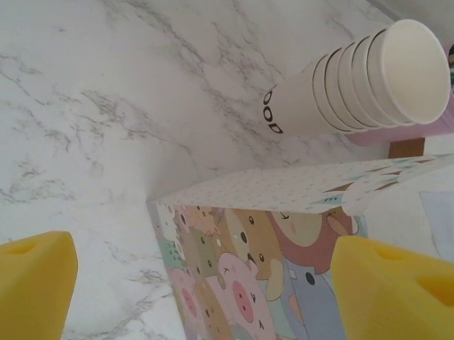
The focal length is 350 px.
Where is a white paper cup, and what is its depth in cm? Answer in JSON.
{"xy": [409, 70], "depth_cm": 30.6}
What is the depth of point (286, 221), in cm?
16.6
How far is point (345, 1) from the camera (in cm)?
54.9
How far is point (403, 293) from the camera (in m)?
0.063
